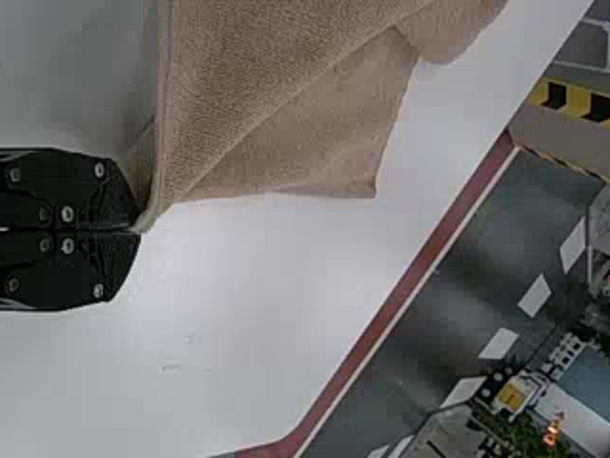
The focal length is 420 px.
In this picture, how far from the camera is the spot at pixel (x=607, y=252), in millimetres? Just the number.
7487
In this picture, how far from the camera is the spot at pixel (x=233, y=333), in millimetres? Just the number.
407
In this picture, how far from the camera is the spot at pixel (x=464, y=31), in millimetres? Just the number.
362
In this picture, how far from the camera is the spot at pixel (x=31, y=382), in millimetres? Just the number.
278
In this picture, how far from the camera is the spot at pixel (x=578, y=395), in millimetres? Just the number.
12319
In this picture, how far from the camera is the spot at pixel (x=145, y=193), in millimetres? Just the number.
239
